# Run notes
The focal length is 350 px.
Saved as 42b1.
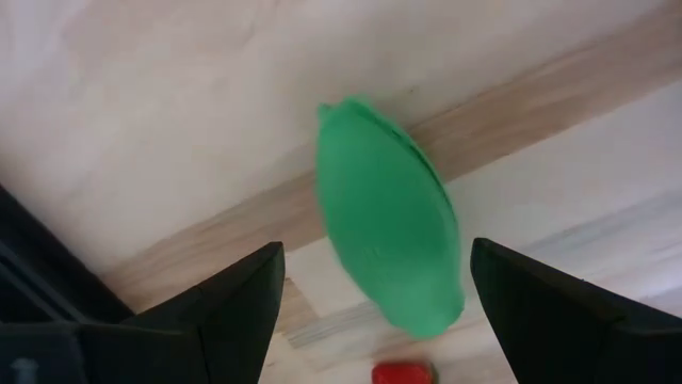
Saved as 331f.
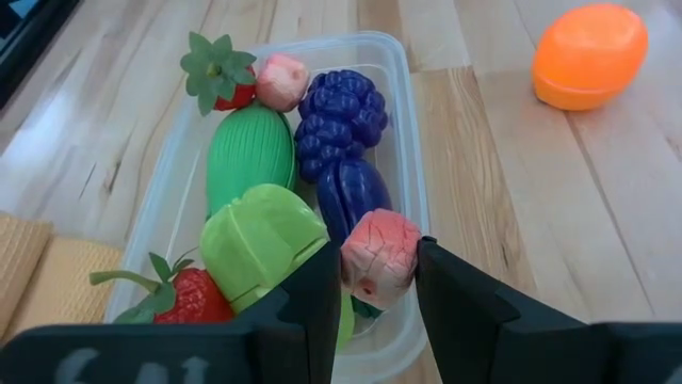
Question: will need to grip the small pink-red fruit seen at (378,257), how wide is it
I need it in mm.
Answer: 22

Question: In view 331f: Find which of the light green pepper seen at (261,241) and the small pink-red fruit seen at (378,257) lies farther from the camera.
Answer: light green pepper

